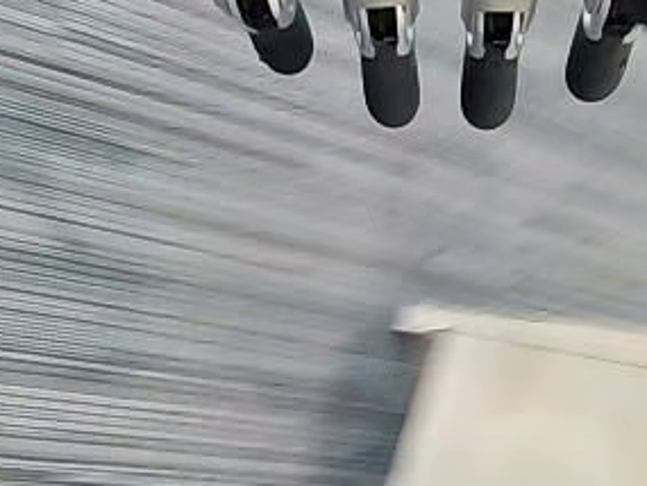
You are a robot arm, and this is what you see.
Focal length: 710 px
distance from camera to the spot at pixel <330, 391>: 0.62 metres.
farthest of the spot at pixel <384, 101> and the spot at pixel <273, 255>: The spot at pixel <273, 255>.
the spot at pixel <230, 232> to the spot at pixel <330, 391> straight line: 0.16 metres.
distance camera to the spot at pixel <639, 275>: 0.74 metres.
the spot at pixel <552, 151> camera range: 0.70 metres.
